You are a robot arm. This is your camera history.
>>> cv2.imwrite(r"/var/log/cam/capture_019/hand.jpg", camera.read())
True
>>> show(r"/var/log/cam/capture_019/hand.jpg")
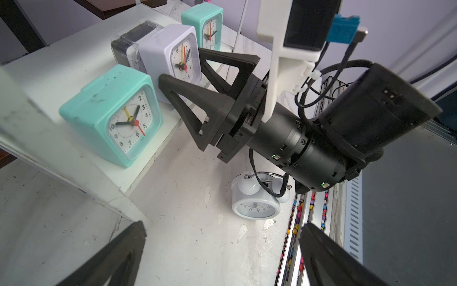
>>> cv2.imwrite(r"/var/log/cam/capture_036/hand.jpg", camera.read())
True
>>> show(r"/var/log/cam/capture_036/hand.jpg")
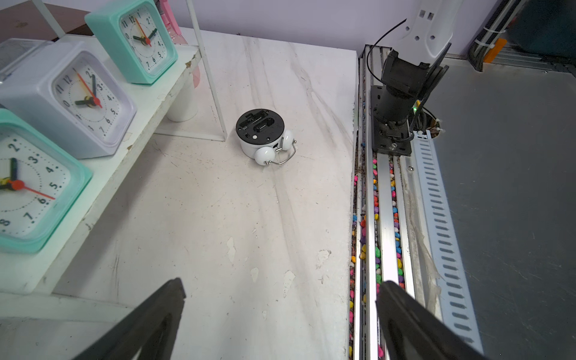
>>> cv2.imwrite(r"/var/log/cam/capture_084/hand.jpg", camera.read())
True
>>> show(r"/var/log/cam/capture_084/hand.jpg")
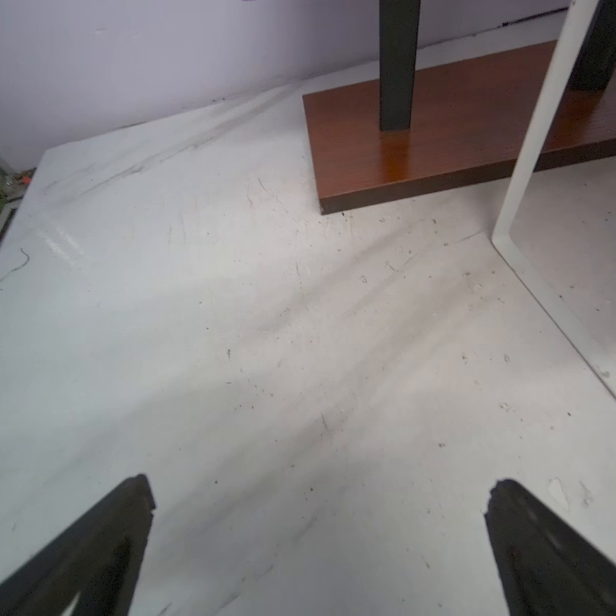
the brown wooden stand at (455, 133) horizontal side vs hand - right
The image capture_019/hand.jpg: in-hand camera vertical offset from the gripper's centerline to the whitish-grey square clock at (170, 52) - up by 89 mm
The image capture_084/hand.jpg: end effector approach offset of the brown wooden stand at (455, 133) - 240 mm
